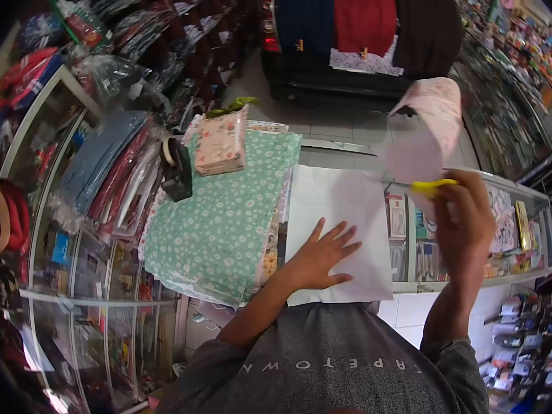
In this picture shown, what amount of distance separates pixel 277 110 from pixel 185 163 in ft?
4.841

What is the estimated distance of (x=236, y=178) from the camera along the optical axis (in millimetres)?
533

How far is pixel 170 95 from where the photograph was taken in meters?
1.116

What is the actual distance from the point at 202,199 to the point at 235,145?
163mm

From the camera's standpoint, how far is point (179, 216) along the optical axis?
1.671 ft

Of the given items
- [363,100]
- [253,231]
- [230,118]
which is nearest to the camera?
[253,231]

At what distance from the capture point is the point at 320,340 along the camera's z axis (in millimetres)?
282

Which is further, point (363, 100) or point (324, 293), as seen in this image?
point (363, 100)

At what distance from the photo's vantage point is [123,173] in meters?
0.433

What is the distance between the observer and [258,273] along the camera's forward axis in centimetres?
44.6

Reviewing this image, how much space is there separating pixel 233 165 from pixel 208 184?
0.088 metres

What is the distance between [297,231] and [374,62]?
4.128 ft

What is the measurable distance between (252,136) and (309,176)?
20.6 centimetres

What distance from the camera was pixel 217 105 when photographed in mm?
1697

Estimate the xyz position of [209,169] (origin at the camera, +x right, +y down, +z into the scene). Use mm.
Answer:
(-169, -95, 518)

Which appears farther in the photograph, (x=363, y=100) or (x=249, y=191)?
(x=363, y=100)

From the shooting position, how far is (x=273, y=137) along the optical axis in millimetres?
559

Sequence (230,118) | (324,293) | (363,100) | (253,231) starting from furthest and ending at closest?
(363,100)
(230,118)
(253,231)
(324,293)

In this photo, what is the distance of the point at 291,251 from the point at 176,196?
0.316m

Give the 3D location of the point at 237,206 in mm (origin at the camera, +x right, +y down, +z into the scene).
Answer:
(-93, -1, 499)

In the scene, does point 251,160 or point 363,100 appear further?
point 363,100

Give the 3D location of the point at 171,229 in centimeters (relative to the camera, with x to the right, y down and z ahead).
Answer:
(-26.6, 5.8, 49.2)

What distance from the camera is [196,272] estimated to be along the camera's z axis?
1.528 feet
